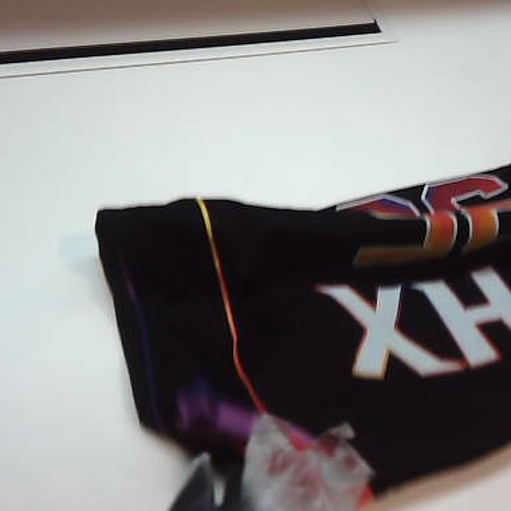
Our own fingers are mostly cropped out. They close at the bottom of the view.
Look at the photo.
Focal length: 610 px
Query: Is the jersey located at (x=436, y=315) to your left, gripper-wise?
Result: No.
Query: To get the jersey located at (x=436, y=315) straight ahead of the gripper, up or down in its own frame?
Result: down
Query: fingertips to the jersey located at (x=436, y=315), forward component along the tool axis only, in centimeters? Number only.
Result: 28.0
